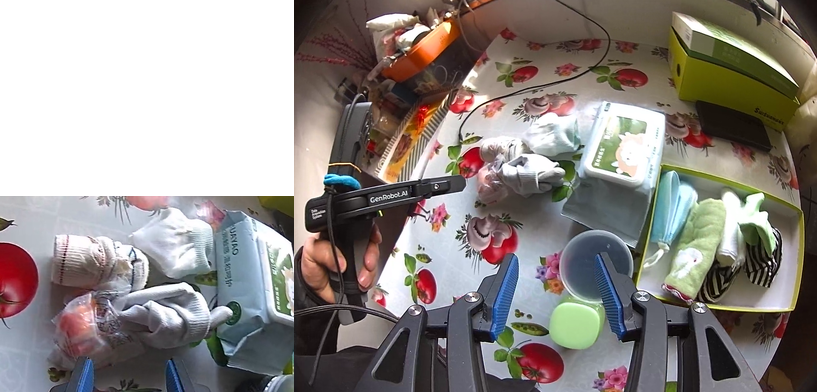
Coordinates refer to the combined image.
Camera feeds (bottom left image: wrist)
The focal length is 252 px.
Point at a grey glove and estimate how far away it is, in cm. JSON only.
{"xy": [166, 316], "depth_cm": 18.3}
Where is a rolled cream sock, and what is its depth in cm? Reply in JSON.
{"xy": [88, 265], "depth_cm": 18.4}
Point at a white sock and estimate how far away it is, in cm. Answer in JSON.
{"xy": [178, 246], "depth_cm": 22.0}
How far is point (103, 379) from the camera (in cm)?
20.4
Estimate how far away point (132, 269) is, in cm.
19.9
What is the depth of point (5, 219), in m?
0.207
